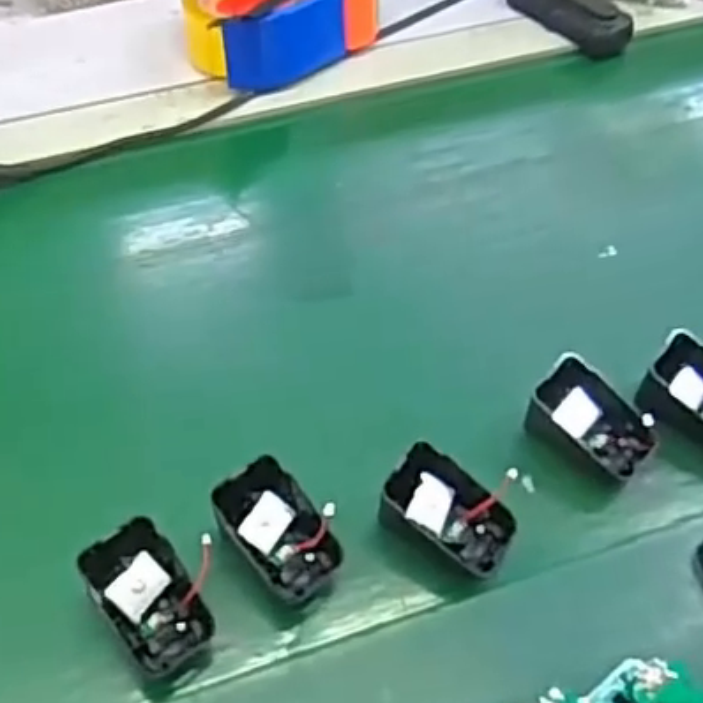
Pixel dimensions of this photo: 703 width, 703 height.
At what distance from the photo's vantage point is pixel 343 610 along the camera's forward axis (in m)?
0.528

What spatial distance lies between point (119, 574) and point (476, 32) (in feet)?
1.868

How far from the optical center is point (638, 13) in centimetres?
88.2

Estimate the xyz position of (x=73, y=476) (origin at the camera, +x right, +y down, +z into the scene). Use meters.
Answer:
(-0.192, 0.085, 0.670)

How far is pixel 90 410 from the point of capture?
67.6cm

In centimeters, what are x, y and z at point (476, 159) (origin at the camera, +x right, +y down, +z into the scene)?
(9.5, -14.8, 75.5)

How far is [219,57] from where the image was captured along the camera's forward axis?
0.755 m

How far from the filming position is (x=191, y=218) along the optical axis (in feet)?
2.237

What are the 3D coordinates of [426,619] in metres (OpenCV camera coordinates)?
(0.036, 0.133, 0.513)

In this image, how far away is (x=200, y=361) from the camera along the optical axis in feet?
2.216

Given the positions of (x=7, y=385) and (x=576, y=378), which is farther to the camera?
(x=7, y=385)

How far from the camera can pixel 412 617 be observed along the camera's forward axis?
1.677ft

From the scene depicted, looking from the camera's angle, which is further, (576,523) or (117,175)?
(117,175)

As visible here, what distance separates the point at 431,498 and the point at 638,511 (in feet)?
0.398

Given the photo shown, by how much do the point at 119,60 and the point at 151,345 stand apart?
268 mm

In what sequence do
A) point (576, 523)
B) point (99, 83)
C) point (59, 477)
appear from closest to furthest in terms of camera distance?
1. point (576, 523)
2. point (59, 477)
3. point (99, 83)

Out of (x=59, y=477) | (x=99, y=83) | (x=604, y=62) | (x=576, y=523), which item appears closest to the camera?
(x=576, y=523)

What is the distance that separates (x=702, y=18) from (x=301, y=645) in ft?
2.221

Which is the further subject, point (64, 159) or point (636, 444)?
point (64, 159)

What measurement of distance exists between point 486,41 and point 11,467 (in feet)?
1.713

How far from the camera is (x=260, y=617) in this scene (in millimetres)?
533

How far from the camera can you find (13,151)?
0.684 m

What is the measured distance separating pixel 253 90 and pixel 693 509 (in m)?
0.439
